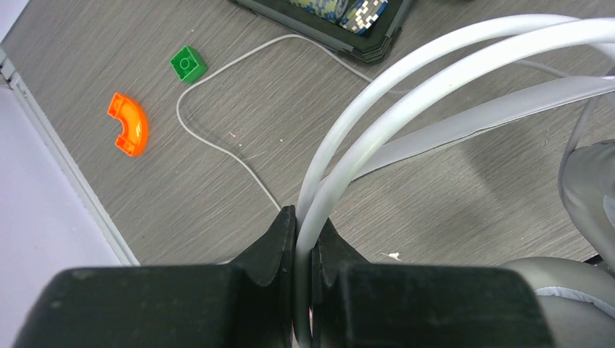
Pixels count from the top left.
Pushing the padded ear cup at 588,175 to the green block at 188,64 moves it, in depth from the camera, farther
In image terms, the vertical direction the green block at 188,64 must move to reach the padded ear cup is down.
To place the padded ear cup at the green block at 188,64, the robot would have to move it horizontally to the left in the image.
